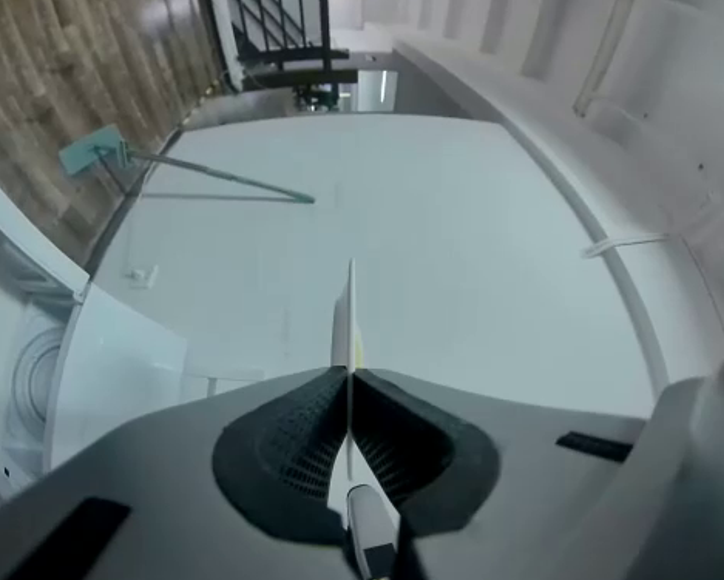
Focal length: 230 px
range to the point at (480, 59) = 225.9 cm
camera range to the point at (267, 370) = 52.0 cm
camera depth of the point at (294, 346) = 55.4 cm
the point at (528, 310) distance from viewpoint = 62.6 cm
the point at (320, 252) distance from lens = 67.8 cm
